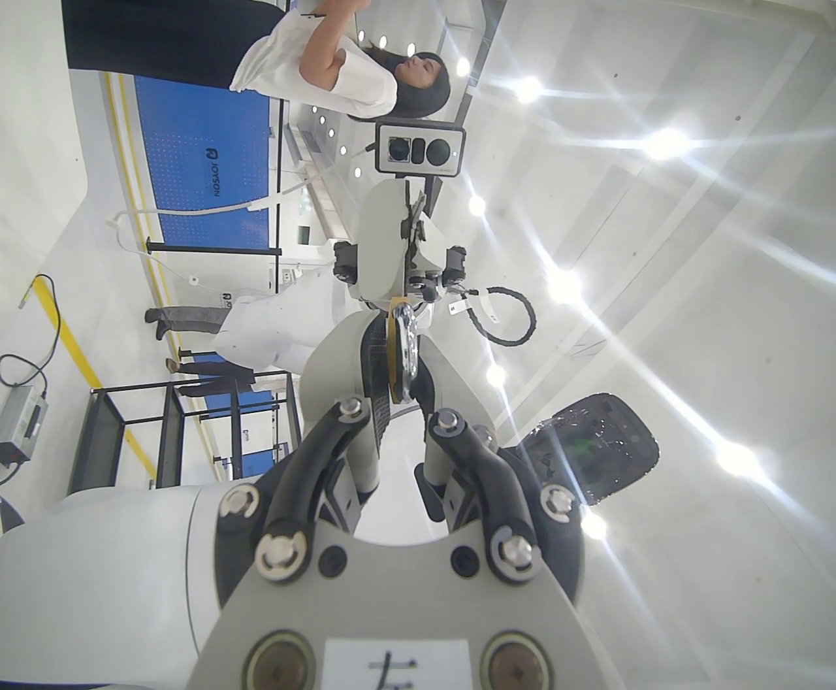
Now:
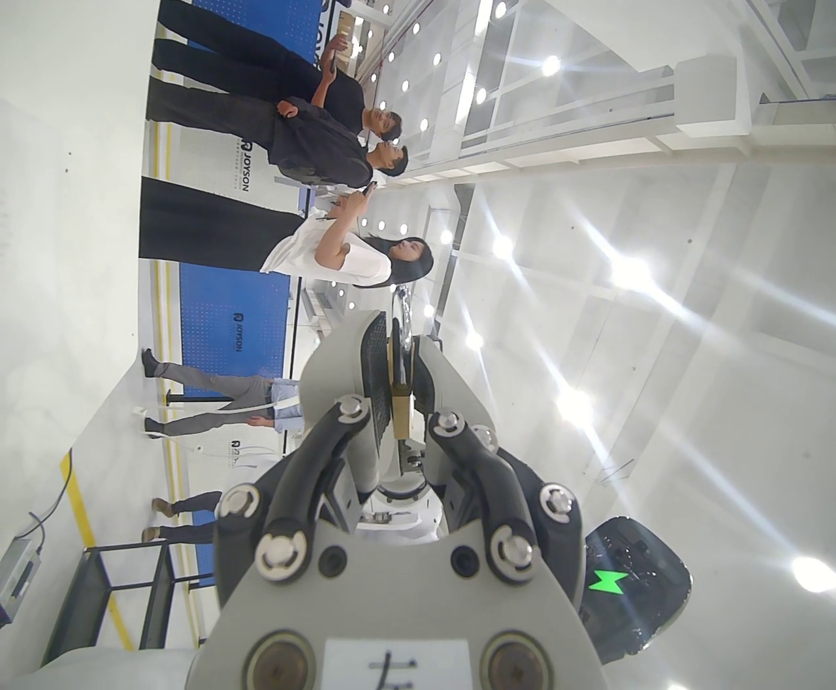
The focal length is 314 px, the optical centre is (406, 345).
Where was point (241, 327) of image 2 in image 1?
[217, 167]
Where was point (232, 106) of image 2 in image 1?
out of view
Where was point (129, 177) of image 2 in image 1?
out of view
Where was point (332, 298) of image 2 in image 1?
[321, 139]
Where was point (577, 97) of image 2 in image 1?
out of view
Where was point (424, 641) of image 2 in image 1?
on the gripper
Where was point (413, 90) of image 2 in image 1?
out of view
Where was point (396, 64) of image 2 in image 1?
out of view
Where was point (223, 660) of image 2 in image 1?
on the gripper
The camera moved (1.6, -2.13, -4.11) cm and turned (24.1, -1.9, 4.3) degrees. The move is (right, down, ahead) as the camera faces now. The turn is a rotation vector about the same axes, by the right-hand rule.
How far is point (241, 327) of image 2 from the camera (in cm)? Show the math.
Same point in image 1: (217, 167)
Lens distortion: small
Corrected for the turn = (217, 167) rotated by (-24.1, 1.9, -4.3) degrees = (246, 328)
Disparity in x = 246 - 241 = 5 px, too small to triangulate
Depth by eye ≈ 275.5 cm
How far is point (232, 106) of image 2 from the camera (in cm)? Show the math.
Same point in image 1: out of view, so can't triangulate
Depth by eye ≈ 148.7 cm
